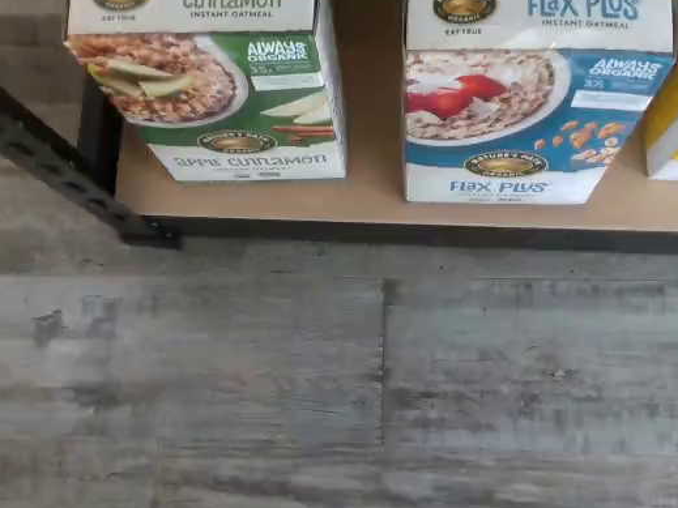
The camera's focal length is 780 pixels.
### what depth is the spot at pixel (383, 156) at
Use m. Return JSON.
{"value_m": 0.576}

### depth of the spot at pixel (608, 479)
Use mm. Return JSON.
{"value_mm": 587}

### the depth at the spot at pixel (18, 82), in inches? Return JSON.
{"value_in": 27.6}

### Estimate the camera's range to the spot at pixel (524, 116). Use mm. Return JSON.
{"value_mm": 428}

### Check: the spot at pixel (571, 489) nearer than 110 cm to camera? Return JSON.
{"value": true}

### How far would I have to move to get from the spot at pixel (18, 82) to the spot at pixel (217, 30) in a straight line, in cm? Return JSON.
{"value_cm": 38.7}

